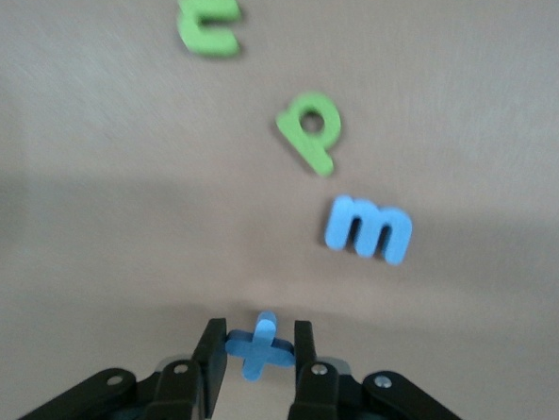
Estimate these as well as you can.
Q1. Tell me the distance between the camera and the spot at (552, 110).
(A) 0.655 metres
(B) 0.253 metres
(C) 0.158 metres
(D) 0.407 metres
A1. C

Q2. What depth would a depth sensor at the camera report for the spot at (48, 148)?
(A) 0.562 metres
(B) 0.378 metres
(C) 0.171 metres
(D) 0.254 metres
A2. C

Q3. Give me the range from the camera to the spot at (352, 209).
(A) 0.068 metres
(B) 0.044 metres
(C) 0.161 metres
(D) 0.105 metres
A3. C

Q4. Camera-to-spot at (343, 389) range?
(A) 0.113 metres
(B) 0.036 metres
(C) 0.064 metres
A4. A

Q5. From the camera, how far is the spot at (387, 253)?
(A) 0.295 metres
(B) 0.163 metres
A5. B

